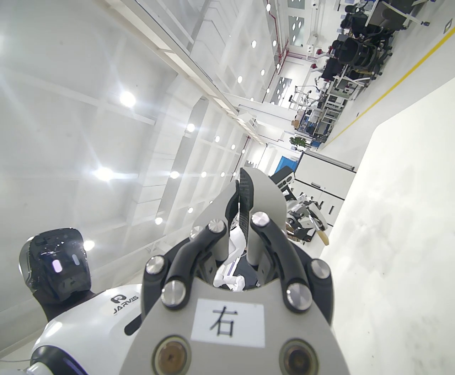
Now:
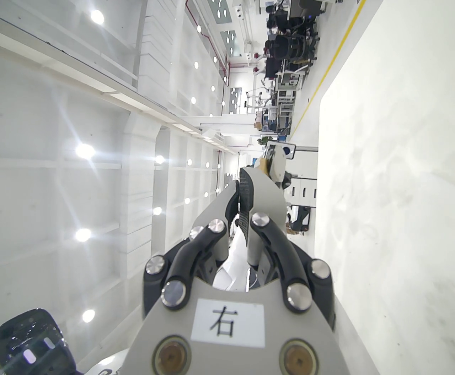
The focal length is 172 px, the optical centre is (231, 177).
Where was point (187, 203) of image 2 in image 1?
[203, 176]
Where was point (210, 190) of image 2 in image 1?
[228, 172]
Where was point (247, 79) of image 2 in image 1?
[301, 73]
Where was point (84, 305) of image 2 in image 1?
[87, 235]
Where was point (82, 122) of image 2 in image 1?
[131, 71]
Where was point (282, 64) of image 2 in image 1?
[343, 68]
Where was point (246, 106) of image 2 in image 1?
[290, 100]
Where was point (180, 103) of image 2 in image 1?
[226, 79]
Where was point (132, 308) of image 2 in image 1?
[127, 251]
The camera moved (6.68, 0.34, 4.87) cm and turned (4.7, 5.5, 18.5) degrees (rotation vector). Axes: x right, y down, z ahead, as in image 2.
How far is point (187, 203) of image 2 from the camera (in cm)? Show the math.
Same point in image 1: (203, 176)
Lens distortion: small
With the camera's turn undone = (203, 176) rotated by (-4.7, -5.5, -18.5) degrees = (189, 202)
Parallax in x = 189 - 187 = 2 px, too small to triangulate
Estimated depth ~ 583.7 cm
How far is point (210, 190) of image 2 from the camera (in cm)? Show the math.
Same point in image 1: (228, 172)
Lens distortion: small
With the camera's turn undone = (228, 172) rotated by (-4.7, -5.5, -18.5) degrees = (212, 190)
Parallax in x = 212 - 210 = 2 px, too small to triangulate
Estimated depth ~ 726.1 cm
